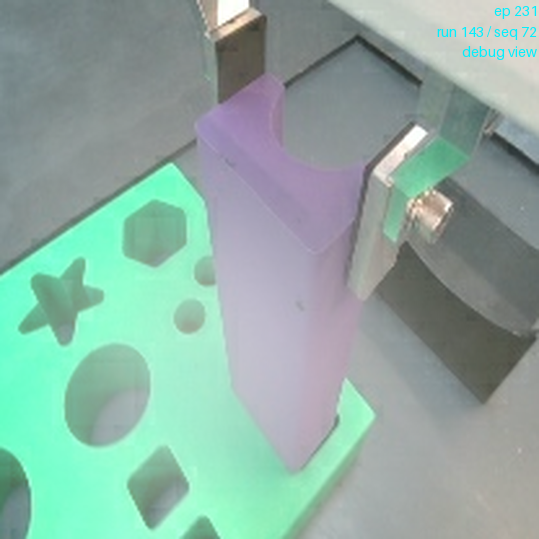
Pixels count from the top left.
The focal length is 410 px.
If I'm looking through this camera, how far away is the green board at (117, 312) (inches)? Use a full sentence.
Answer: Looking through the camera, the green board at (117, 312) is about 11.0 in away.
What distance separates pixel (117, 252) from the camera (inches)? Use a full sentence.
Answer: The depth of pixel (117, 252) is 12.0 in.
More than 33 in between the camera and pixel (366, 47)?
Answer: No
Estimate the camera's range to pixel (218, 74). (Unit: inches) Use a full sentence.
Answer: Judging by eye, pixel (218, 74) is 5.8 in from the camera.
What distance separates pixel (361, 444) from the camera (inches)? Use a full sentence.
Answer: The picture puts pixel (361, 444) at a depth of 10.4 in.
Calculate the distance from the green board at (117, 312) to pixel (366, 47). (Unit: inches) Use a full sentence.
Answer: The direct distance between the green board at (117, 312) and pixel (366, 47) works out to 16.7 in.
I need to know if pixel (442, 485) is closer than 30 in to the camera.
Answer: Yes
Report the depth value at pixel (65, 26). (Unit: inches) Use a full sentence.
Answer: Looking through the camera, pixel (65, 26) is about 14.4 in away.
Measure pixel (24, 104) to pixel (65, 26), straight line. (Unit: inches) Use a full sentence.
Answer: The segment joining pixel (24, 104) and pixel (65, 26) has a length of 2.6 in.
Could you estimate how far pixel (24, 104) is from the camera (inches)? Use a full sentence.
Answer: Pixel (24, 104) sits 13.8 in from the camera.
